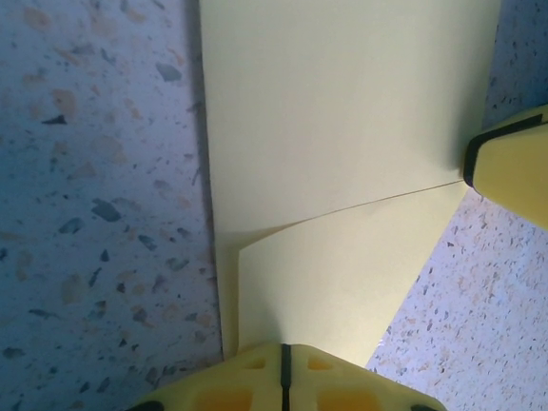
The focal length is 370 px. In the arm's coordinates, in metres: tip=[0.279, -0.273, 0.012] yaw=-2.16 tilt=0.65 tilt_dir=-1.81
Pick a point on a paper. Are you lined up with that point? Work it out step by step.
Paper: pixel (345, 104)
Spot straight below the gripper: (280, 357)
Error right in the picture ≈ 0.017 m
Error up in the picture ≈ 0.062 m
Picture right, in the arm's axes = (cos(yaw), sin(yaw)) = (cos(-2.16), sin(-2.16)) = (-0.556, -0.831)
Picture up, in the arm's axes = (-sin(yaw), cos(yaw)) = (0.831, -0.556)
Move = error right × picture right + error up × picture up = 0.017 × (-0.556, -0.831) + 0.062 × (0.831, -0.556) = (0.042, -0.049) m
Target = tip + move = (0.279, -0.273) + (0.042, -0.049) = (0.321, -0.322) m
Length of the move = √(0.042² + (-0.049)²) = 0.065 m
Lined up (within 0.02 m)? 0.065 ≥ 0.02, so no
